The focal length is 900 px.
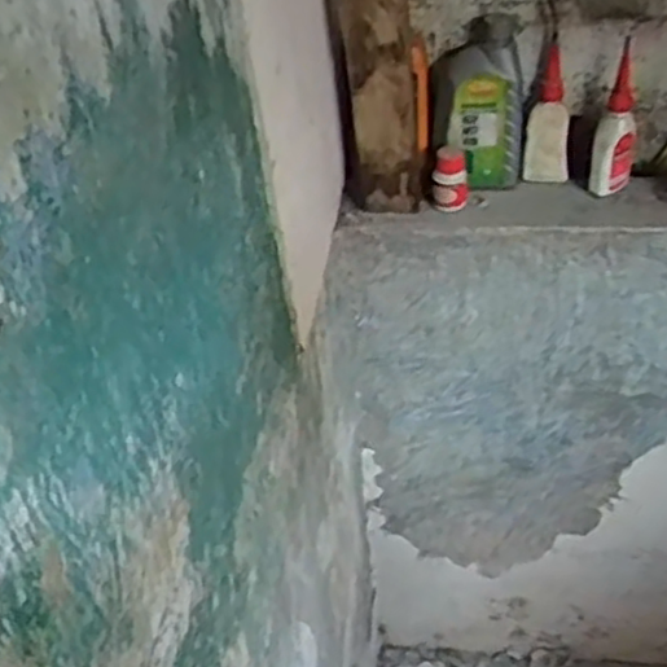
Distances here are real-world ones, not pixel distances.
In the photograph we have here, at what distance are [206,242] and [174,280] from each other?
7.3 centimetres

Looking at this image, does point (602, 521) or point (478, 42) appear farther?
point (602, 521)

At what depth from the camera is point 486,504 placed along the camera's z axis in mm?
1380

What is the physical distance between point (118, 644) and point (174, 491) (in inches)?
4.07

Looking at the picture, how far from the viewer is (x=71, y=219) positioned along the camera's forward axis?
0.418 m

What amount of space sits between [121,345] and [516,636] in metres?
1.297

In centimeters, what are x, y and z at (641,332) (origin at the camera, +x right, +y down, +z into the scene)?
(38.7, -0.2, 113.6)

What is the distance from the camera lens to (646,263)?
1074 millimetres

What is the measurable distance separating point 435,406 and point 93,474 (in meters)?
0.867

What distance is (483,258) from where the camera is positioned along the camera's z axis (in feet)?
3.605

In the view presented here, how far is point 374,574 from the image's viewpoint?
1513 millimetres

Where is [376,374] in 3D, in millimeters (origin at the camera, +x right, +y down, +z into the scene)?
(59, 57, 1257)

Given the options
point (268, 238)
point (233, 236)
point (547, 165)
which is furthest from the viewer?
point (547, 165)

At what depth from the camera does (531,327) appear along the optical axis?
1155 millimetres

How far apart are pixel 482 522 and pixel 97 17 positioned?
1114mm

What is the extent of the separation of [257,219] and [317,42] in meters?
0.291

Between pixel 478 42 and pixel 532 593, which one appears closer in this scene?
pixel 478 42

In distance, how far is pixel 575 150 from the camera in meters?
1.144

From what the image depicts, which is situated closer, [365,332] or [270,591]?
[270,591]

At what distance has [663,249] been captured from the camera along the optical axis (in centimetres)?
105.8

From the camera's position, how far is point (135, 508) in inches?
19.56

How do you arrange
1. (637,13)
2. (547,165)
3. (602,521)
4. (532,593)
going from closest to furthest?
1. (637,13)
2. (547,165)
3. (602,521)
4. (532,593)

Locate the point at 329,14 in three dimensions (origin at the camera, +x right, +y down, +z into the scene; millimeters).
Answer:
(-4, -342, 961)
